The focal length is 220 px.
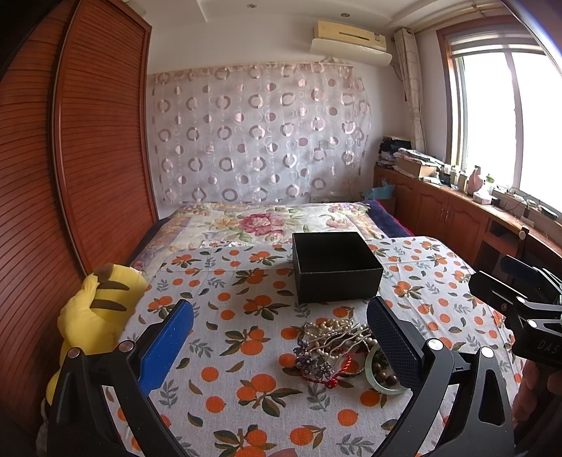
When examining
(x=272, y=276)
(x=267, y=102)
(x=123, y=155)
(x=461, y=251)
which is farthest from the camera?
(x=267, y=102)

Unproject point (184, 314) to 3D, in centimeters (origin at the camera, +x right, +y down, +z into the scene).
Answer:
(-5.0, 3.9, 10.0)

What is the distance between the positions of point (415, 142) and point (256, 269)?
87.96 inches

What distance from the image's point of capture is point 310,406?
0.172 metres

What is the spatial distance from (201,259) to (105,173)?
0.766m

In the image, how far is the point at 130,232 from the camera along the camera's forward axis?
0.951 metres

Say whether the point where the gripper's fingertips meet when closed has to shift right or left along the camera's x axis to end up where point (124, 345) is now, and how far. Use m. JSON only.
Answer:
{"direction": "left", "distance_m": 0.060}

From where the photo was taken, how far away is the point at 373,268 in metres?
0.321

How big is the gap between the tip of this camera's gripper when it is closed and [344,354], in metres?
0.145

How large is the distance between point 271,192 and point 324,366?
2.135 m

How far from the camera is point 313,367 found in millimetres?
205

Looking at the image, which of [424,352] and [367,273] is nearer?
[424,352]

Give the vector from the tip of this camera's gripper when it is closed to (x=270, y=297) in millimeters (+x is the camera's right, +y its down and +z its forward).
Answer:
(-15, 56, 200)

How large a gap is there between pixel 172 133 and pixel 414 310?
2338 mm

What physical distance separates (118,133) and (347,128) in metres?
2.031

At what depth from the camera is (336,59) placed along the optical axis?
5.356ft

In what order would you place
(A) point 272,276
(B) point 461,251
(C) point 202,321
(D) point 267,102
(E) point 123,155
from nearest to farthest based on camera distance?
1. (C) point 202,321
2. (A) point 272,276
3. (E) point 123,155
4. (B) point 461,251
5. (D) point 267,102

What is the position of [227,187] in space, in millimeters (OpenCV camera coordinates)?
(-551, -536, 2151)

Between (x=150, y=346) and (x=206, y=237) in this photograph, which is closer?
(x=150, y=346)

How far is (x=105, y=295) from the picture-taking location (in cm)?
39.9

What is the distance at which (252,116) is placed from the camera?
1.861 m

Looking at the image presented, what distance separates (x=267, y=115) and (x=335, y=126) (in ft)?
2.299

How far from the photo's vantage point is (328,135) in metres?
2.005

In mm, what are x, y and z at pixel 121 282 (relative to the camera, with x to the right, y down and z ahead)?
(-420, 114, 449)

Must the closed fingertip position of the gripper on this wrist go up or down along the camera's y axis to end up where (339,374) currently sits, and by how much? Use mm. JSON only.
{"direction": "down", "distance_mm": 110}

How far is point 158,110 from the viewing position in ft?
5.480

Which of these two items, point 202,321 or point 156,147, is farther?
point 156,147
